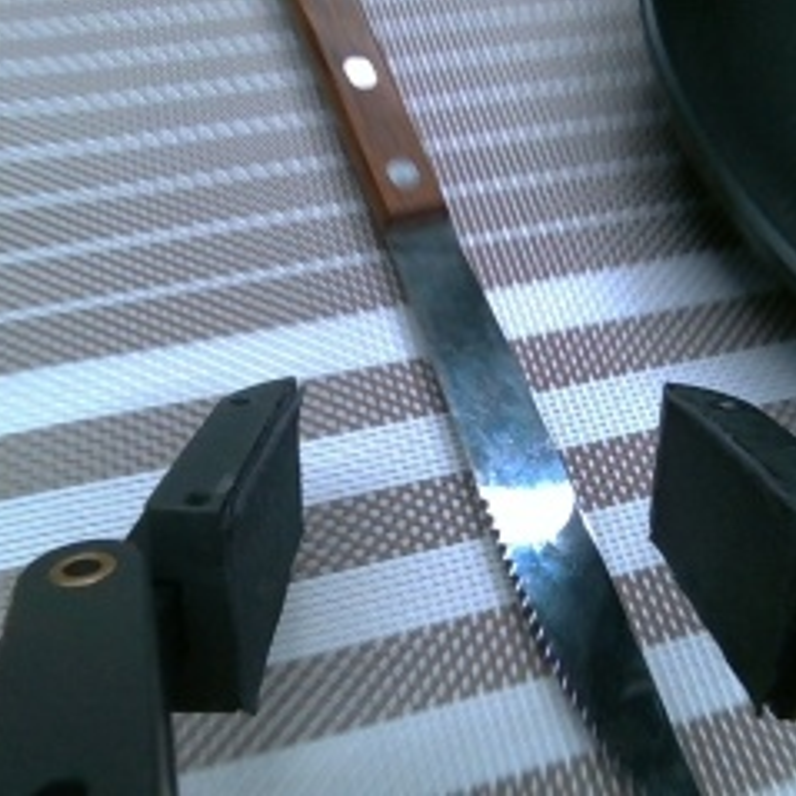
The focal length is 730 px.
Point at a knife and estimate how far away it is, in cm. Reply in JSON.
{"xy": [561, 574], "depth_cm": 11.1}
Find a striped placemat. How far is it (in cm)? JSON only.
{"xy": [188, 274], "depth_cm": 13.4}
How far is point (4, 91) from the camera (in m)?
0.151
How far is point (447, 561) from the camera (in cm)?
11.4
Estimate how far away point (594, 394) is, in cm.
12.8
